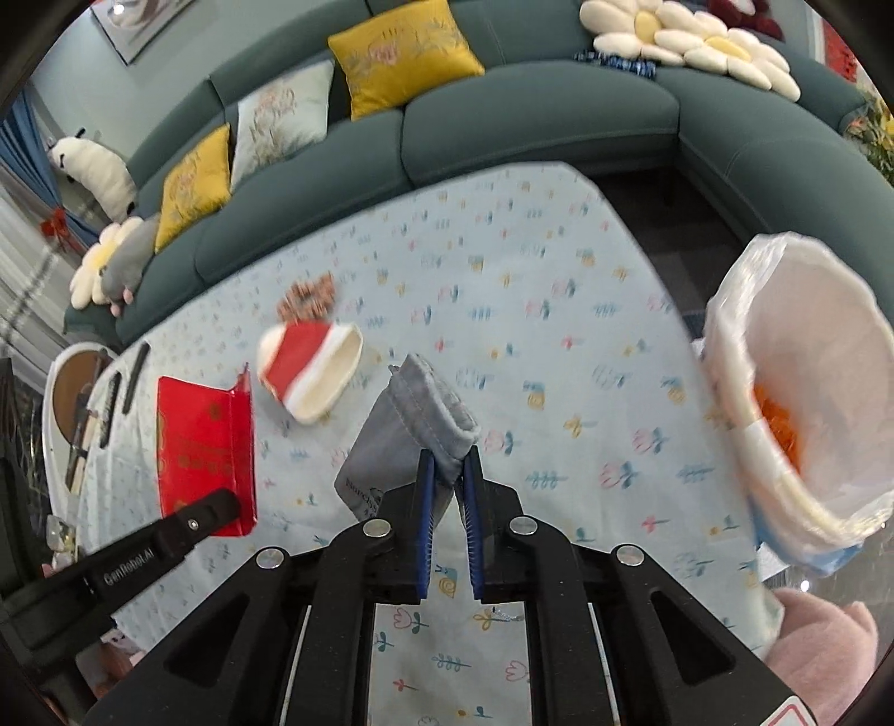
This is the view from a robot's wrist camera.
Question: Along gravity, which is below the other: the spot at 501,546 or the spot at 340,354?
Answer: The spot at 340,354.

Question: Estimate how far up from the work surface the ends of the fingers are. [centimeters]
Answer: About 9.5 cm.

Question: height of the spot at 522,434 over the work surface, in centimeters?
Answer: About 0.0 cm.

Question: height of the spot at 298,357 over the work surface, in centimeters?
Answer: About 3.2 cm.

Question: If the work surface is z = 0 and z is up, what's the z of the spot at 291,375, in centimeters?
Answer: About 3.1 cm.

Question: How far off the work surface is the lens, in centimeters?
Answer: About 22.0 cm.

